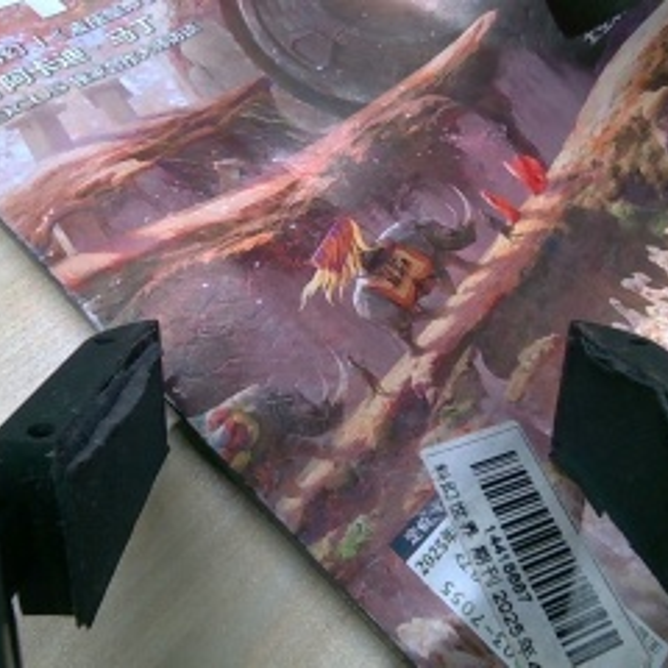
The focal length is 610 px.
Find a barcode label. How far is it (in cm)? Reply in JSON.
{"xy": [555, 605], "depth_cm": 9.8}
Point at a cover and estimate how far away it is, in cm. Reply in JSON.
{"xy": [357, 185], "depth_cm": 14.2}
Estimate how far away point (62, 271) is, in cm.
12.4
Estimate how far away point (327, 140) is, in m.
0.150
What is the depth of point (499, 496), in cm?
10.7
